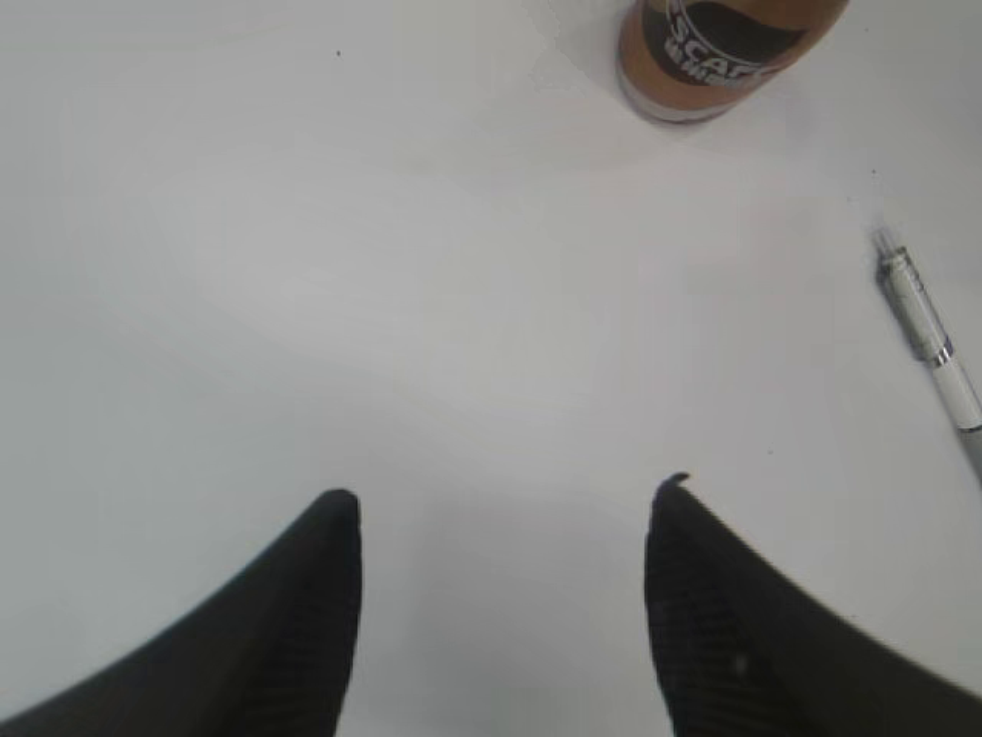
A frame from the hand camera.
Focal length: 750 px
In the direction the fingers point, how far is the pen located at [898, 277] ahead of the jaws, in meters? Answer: 0.213
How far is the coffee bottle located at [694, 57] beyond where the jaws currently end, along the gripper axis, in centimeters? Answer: 17.7
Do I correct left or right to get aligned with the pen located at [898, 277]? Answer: right
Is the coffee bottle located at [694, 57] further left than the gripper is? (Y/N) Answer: N.
